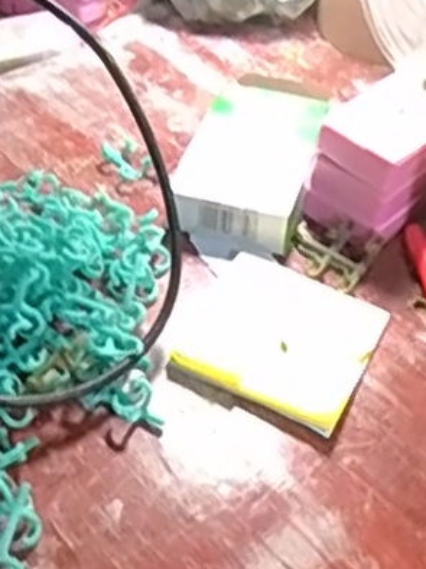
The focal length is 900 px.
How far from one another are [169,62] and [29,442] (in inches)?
11.46

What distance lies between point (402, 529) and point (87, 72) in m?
0.333

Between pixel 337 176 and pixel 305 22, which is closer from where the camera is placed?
pixel 337 176

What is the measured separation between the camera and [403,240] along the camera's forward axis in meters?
0.449

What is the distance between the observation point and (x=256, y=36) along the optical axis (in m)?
0.585

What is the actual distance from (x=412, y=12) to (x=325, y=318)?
0.545 feet

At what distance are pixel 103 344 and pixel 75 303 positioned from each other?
0.021 m

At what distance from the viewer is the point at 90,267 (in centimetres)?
39.4

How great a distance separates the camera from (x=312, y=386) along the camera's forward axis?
38.3 cm

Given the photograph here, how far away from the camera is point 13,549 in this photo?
32.0cm

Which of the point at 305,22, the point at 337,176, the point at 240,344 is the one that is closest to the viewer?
the point at 240,344

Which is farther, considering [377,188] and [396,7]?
[396,7]

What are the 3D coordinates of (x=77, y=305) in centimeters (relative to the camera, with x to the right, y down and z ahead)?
(-5.8, 0.9, 37.9)

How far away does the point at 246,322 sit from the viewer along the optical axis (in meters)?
0.406

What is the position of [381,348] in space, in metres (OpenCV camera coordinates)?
(0.074, 0.028, 0.403)

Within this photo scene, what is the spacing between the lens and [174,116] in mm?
518

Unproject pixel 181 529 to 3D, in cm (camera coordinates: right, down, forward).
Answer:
(-1.2, 9.0, 33.3)

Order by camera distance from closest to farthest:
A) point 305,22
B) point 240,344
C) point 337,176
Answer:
point 240,344 → point 337,176 → point 305,22

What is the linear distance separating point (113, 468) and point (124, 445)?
1.1 cm

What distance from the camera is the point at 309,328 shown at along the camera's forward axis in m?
0.408

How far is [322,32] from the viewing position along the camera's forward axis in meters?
0.586

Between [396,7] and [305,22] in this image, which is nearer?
[396,7]

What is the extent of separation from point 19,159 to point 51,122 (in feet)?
0.121
